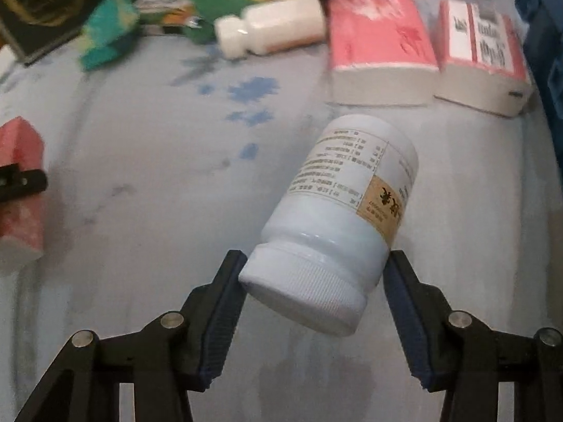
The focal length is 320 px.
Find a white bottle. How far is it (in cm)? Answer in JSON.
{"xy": [315, 268], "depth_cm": 9.1}
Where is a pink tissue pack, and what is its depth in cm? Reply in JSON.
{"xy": [384, 62], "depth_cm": 23.7}
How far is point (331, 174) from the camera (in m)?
0.110
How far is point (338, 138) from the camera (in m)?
0.120
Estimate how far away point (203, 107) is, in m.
0.284
